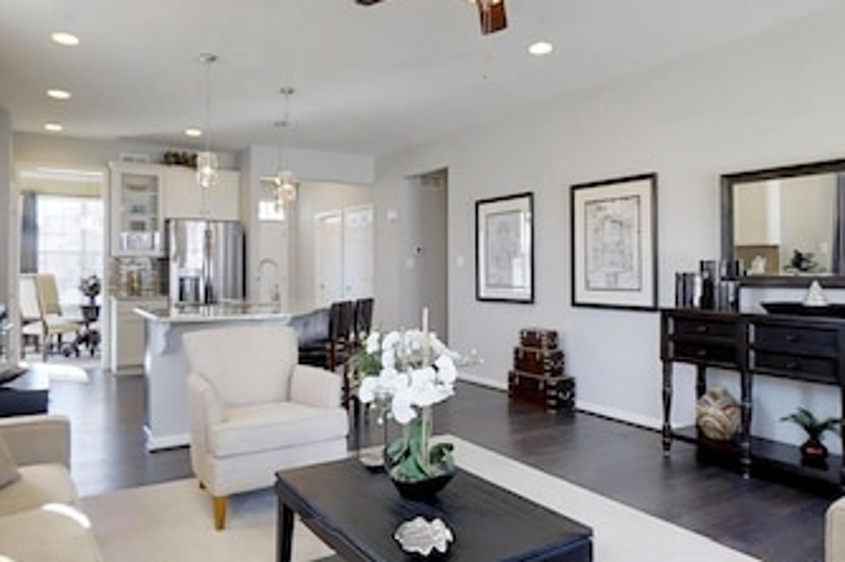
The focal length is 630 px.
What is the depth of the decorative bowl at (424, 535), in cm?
175.4
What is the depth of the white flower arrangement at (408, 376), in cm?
203.2
